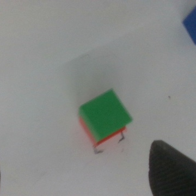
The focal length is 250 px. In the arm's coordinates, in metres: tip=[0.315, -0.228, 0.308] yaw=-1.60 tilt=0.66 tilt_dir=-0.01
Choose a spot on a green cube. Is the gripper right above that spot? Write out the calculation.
Green cube: pixel (105, 112)
Where the gripper would land: (76, 164)
Gap right in the picture: about 0.040 m
Gap up in the picture: about 0.060 m
Picture right, in the arm's axes = (cos(yaw), sin(yaw)) = (cos(-1.60), sin(-1.60)) = (-0.029, -1.000)
Picture up, in the arm's axes = (-sin(yaw), cos(yaw)) = (1.000, -0.029)
Move = gap right * picture right + gap up * picture up = 0.040 * (-0.029, -1.000) + 0.060 * (1.000, -0.029) = (0.059, -0.042) m
New position = tip + move = (0.315, -0.228) + (0.059, -0.042) = (0.374, -0.270) m
Length of the move = sqrt(0.059^2 + (-0.042)^2) = 0.072 m
Lined up (within 0.02 m)? 0.072 >= 0.02, so no
